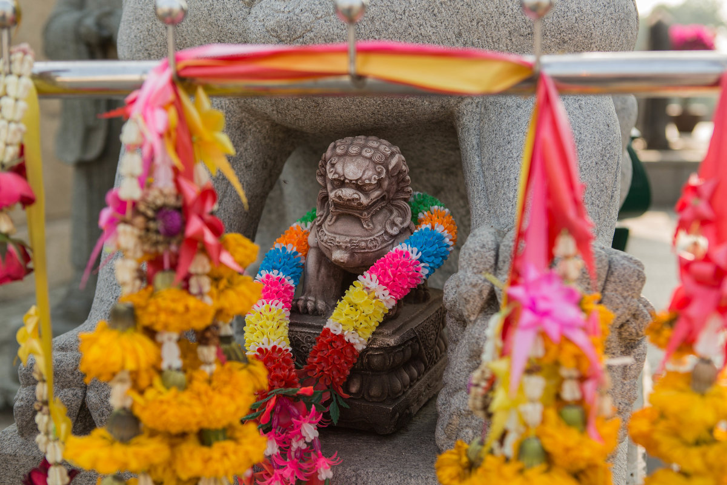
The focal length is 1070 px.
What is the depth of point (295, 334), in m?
0.94
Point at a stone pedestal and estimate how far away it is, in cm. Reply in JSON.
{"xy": [388, 364], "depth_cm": 92.7}
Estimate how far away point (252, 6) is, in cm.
94.9
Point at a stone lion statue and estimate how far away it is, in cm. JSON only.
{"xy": [355, 216], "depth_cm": 95.1}
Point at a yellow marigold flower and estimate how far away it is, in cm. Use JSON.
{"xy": [202, 398], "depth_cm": 63.0}
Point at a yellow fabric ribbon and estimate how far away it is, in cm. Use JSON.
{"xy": [40, 273], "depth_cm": 67.8}
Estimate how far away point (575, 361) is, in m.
0.60
